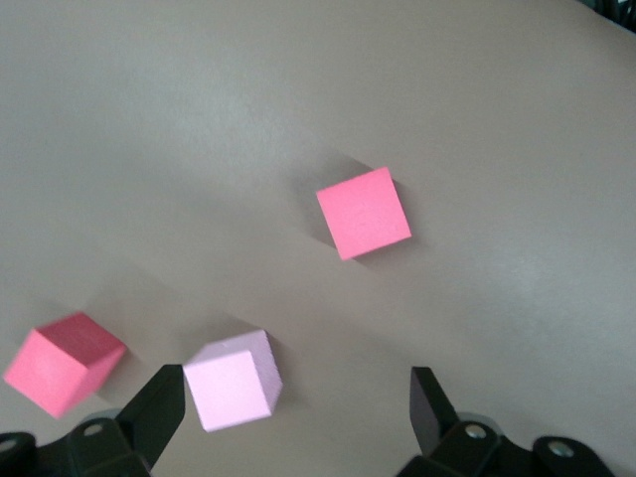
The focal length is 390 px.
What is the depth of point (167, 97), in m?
0.37
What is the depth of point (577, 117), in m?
0.34
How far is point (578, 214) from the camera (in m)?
0.35
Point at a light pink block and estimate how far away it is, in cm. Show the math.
Location: (237, 382)
Endpoints: (192, 395), (276, 368)
Span in pixels = √((276 − 192)² + (395 − 368)²) = 88 px
True span ≈ 8.1 cm
Distance from the camera = focal length × true span ÷ span in pixels = 390 × 8.1 ÷ 88 = 35.9 cm
